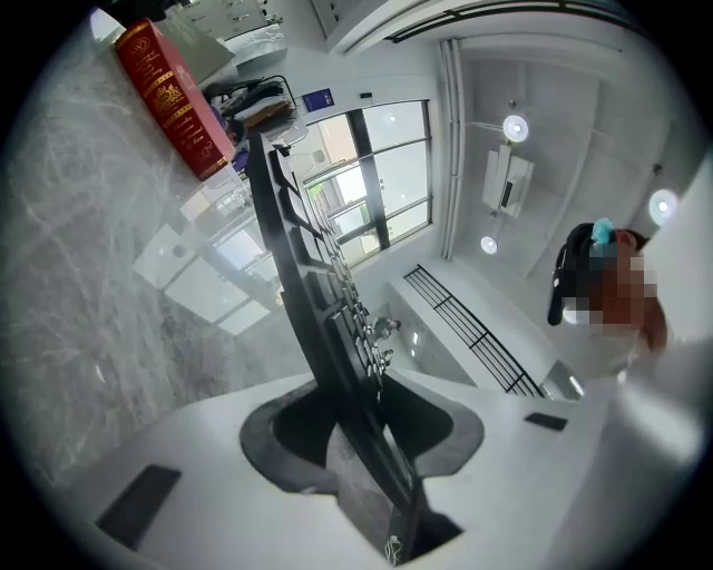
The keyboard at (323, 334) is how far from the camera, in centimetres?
Approx. 6.5 cm
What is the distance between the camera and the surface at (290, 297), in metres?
Approx. 0.064 m
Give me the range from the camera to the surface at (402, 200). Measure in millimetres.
Approx. 3741 mm
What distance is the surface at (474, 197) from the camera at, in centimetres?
Approx. 328.0 cm
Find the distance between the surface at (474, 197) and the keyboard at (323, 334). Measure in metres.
Approx. 4.774 m
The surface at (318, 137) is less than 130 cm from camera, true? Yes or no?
No
